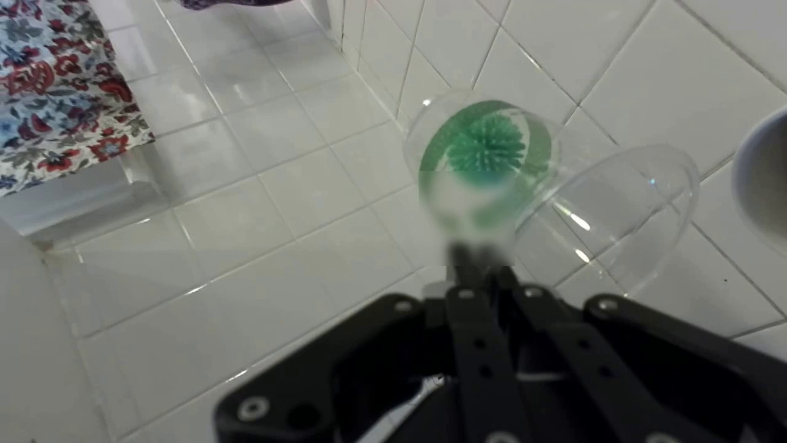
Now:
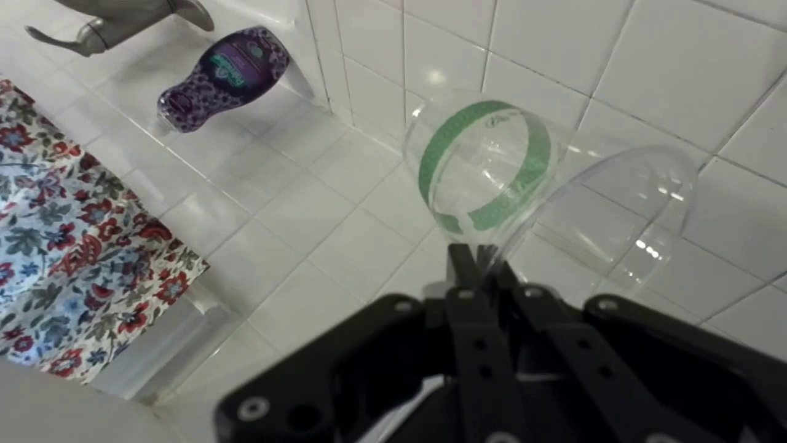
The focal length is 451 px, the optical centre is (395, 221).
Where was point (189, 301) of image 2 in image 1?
[120, 166]
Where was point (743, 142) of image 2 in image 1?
[699, 195]
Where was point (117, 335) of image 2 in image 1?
[35, 169]
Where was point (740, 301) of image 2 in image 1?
hidden
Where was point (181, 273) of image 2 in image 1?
[124, 136]
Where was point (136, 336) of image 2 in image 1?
[53, 177]
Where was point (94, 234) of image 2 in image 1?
[51, 63]
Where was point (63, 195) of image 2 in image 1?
[37, 17]
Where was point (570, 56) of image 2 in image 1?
[572, 55]
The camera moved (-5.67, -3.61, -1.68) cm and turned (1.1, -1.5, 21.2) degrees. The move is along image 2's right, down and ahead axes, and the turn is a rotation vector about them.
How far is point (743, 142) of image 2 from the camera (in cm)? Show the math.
Same point in image 1: (699, 195)
Lens distortion: small
With the camera's turn undone = (699, 195) rotated by (-1.1, 1.5, -21.2) degrees = (686, 91)
Parallax in x = 686 − 743 = -57 px
Pixels from centre = 686 − 395 = 291 px
Depth = (focal length × move right − pixels from centre × move ahead) ÷ parallax = (451 × (-5.67) − 291 × (-1.68)) ÷ (-57) = (-2557.17 − (-488.88)) ÷ (-57) = -2068.29 ÷ (-57) = 36.3 cm
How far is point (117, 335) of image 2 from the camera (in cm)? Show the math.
Same point in image 1: (35, 169)
Lens distortion: small
With the camera's turn undone = (35, 169) rotated by (-1.1, 1.5, -21.2) degrees = (60, 307)
Parallax in x = 60 − 117 = -57 px
Pixels from centre = 60 − 395 = -335 px
Depth = (focal length × move right − pixels from centre × move ahead) ÷ parallax = (451 × (-5.67) − (-335) × (-1.68)) ÷ (-57) = (-2557.17 − 562.8) ÷ (-57) = -3119.97 ÷ (-57) = 54.7 cm
